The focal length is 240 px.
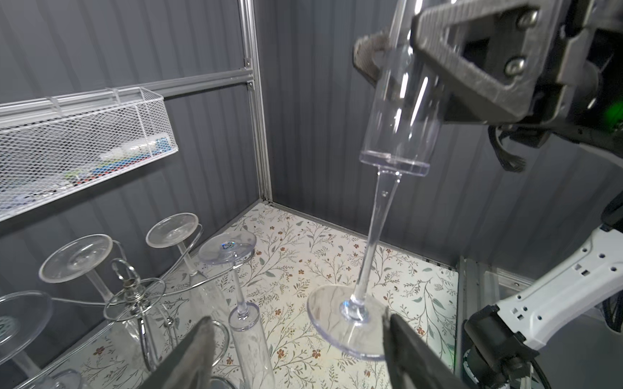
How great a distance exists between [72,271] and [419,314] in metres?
0.65

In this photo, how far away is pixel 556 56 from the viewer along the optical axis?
0.456 ft

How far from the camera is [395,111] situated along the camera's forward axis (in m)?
0.14

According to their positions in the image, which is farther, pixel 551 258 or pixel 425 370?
pixel 551 258

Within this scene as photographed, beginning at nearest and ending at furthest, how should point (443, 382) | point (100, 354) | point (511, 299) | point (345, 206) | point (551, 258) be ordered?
point (443, 382) < point (511, 299) < point (100, 354) < point (551, 258) < point (345, 206)

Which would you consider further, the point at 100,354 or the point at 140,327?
the point at 100,354

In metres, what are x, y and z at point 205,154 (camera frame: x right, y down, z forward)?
(-0.330, -0.115, 0.732)

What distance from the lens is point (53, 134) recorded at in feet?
1.17

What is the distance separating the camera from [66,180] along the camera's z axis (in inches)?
14.72

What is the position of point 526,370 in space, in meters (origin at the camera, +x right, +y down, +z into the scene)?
(0.337, 0.260, 0.400)

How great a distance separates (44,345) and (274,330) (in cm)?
48.8

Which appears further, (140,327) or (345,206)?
(345,206)

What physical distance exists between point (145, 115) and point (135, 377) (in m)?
0.49

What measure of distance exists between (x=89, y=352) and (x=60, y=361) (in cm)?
5.2

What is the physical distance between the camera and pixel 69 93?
425mm

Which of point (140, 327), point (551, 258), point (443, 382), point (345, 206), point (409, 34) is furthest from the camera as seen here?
point (345, 206)

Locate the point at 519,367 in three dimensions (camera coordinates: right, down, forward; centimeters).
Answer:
(32.8, 25.5, 40.0)

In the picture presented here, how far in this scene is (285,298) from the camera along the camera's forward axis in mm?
619

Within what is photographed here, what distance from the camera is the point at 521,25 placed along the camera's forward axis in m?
0.13

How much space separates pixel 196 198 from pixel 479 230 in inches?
32.71

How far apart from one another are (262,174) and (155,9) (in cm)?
58.3

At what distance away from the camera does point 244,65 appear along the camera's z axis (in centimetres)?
78.3

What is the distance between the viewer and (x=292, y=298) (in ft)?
2.04
